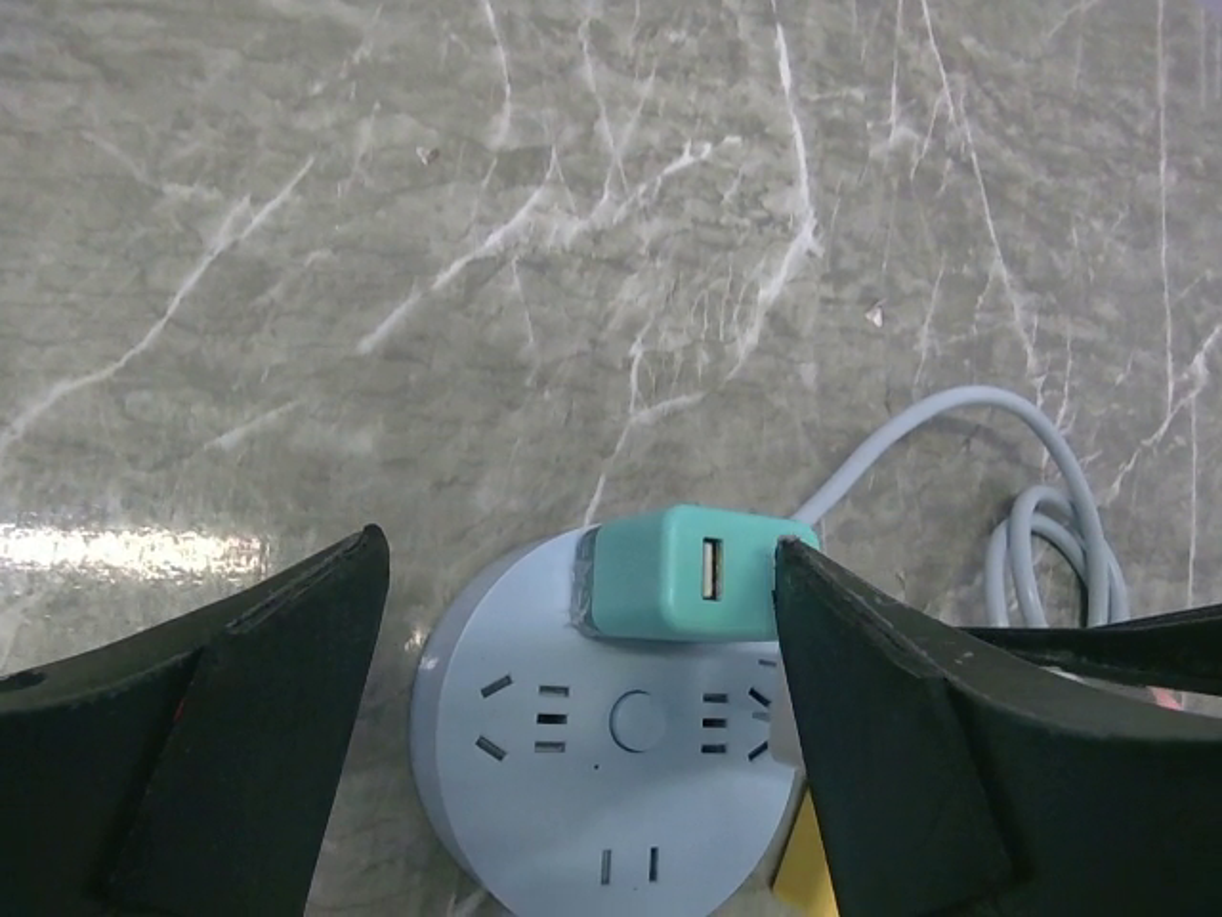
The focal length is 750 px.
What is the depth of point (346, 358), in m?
0.202
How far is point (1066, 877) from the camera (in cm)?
6.1
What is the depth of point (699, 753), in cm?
19.0
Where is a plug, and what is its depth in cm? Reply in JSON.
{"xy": [680, 572], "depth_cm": 14.7}
